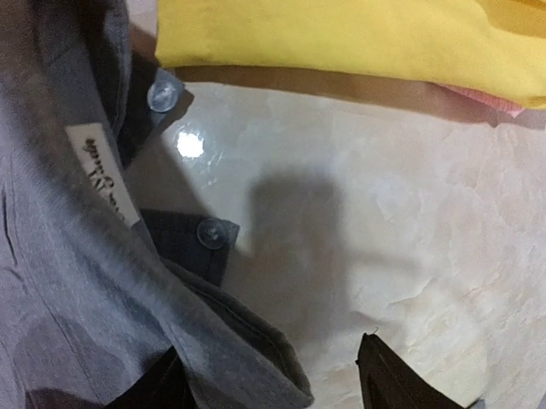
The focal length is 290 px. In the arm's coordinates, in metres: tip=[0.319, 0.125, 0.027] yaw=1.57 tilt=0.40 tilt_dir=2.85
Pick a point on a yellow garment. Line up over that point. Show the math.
Yellow garment: pixel (479, 44)
Where the gripper would land: (272, 330)
Offset right in the picture: about 0.072 m
Offset up in the picture: about 0.108 m
Picture right, in the arm's axes = (cos(yaw), sin(yaw)) = (cos(1.57), sin(1.57)) = (0.001, 1.000)
Picture up, in the arm's axes = (-sin(yaw), cos(yaw)) = (-1.000, 0.001)
Move = offset right * picture right + offset up * picture up = 0.072 * (0.001, 1.000) + 0.108 * (-1.000, 0.001) = (-0.108, 0.072) m
Target = tip + move = (0.319, 0.125) + (-0.108, 0.072) = (0.211, 0.197) m
Length of the move = sqrt((-0.108)^2 + 0.072^2) = 0.130 m
Lined up already (within 0.02 m)? 0.130 >= 0.02, so no
